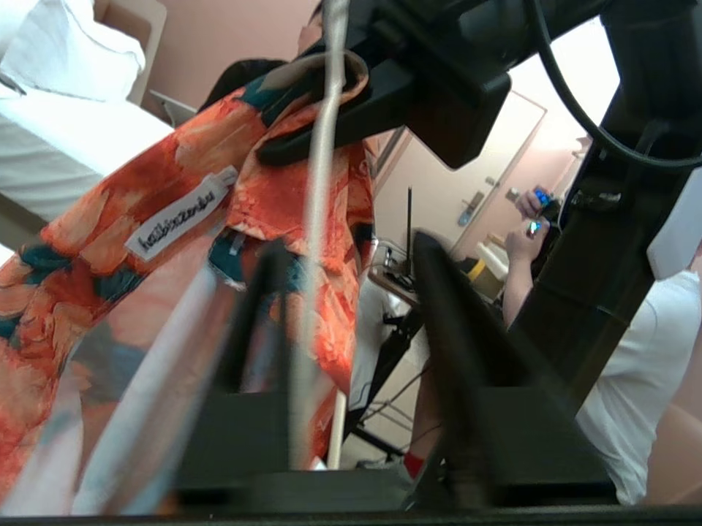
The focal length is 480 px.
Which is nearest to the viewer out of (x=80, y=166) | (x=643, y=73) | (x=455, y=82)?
(x=455, y=82)

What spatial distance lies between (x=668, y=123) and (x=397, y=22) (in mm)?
235

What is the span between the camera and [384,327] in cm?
140.5

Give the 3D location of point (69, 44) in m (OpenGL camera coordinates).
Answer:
(-1.039, 0.806, -1.638)

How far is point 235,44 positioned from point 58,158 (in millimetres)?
1436

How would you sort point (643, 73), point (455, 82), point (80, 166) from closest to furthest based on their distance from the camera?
point (455, 82), point (643, 73), point (80, 166)

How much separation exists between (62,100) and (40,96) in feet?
0.30

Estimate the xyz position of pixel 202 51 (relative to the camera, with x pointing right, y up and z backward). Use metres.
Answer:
(-0.788, 1.125, -2.433)

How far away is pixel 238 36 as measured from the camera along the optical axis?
2.41m

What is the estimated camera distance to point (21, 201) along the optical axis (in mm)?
1310

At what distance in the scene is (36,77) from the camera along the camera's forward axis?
159.2 cm

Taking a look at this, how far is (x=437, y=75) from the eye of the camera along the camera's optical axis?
22.5 cm

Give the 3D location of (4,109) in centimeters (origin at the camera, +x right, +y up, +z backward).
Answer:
(-101.1, 44.9, -127.8)

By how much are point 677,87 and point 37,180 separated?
149.2cm

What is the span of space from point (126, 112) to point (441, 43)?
2.13 metres

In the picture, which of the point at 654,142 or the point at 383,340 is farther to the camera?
the point at 383,340

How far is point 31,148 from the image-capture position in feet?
4.17

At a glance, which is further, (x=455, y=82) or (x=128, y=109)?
(x=128, y=109)

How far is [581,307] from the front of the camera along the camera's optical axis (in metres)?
0.37

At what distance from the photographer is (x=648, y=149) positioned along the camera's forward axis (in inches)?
13.84

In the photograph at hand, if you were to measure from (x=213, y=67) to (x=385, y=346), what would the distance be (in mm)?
1874

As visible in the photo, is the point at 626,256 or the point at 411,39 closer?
the point at 411,39

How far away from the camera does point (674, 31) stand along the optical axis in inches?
12.06
